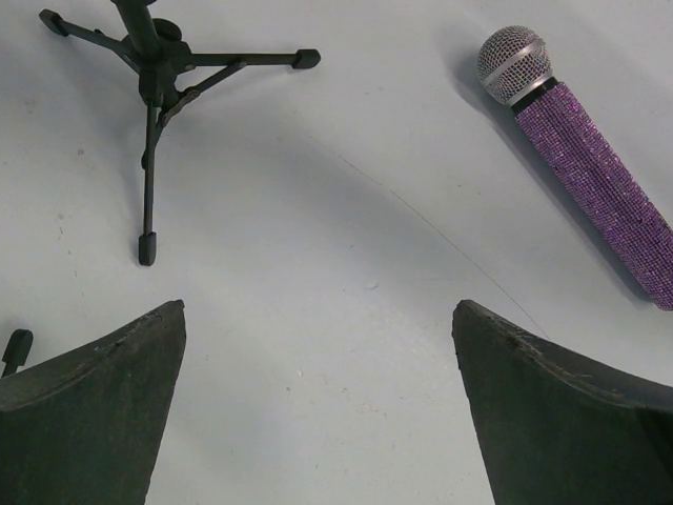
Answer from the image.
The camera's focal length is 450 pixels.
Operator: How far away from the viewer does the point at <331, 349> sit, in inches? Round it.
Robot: about 12 in
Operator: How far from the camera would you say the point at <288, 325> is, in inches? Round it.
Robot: about 12 in
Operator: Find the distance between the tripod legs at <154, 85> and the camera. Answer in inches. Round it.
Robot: about 10 in
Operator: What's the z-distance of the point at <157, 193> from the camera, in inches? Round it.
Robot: about 12 in
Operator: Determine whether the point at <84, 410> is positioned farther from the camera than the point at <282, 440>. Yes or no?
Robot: no
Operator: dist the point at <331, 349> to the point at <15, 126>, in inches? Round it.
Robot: about 11 in
